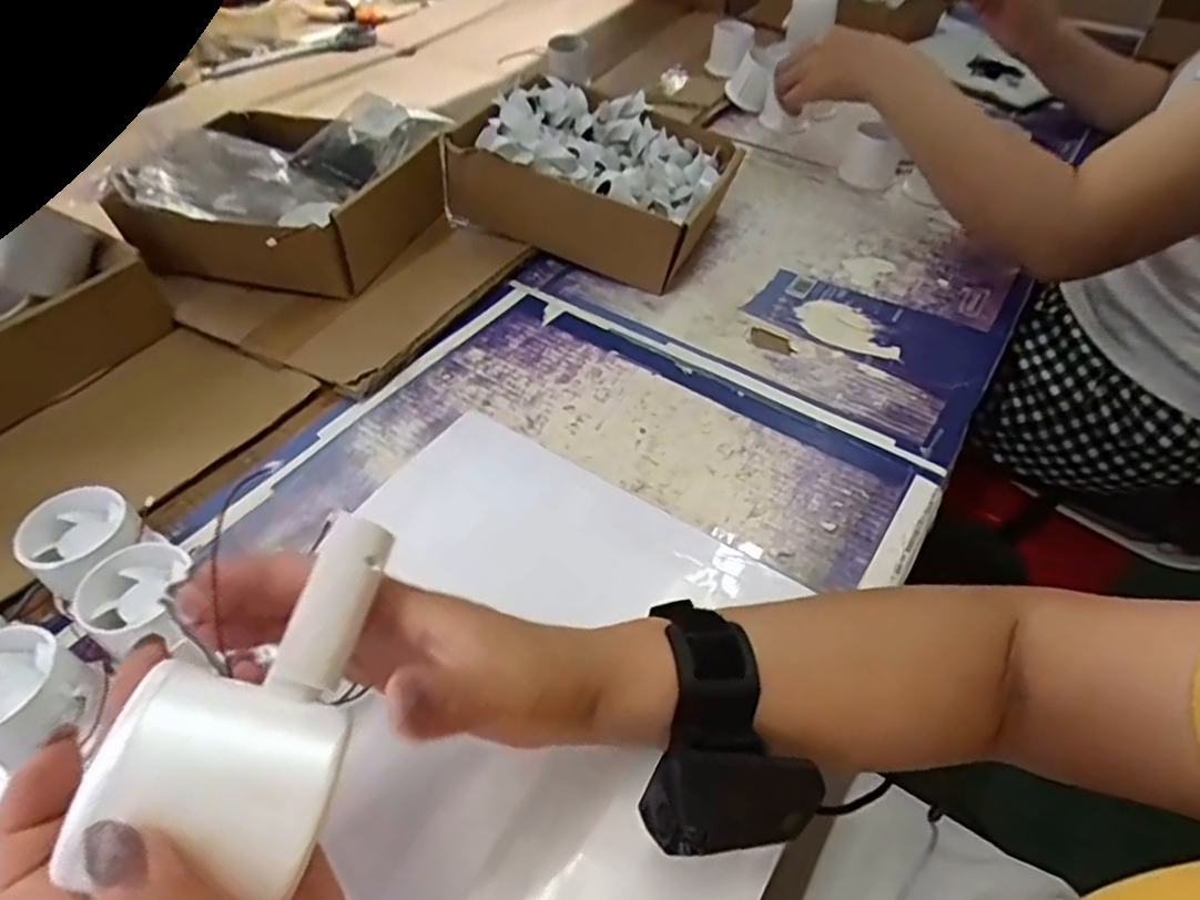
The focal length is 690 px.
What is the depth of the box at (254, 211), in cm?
59.8
